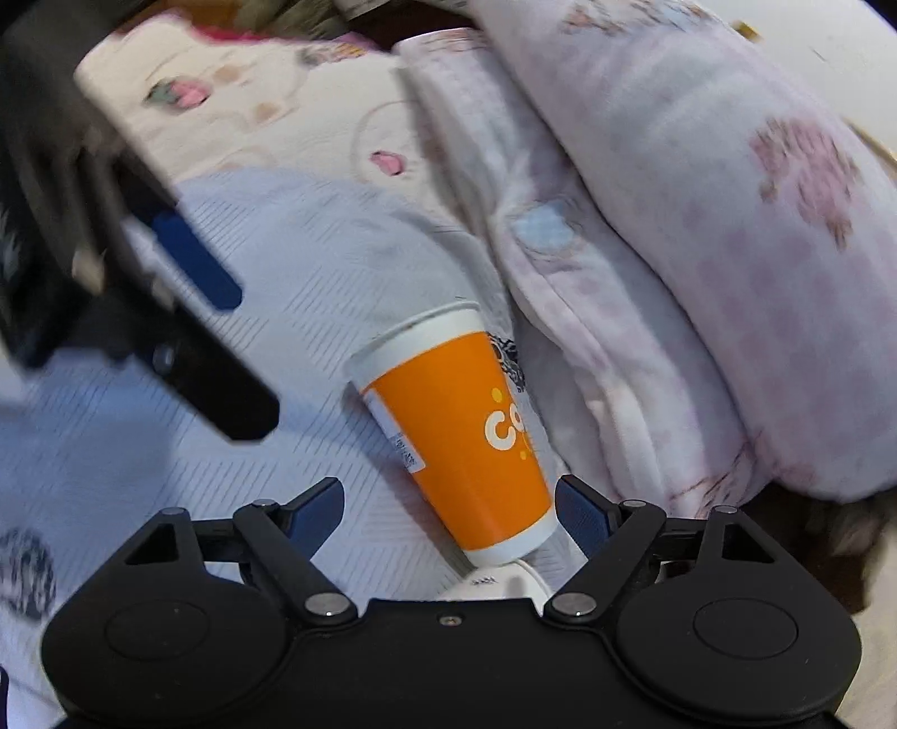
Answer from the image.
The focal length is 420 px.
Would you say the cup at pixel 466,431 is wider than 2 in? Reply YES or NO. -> YES
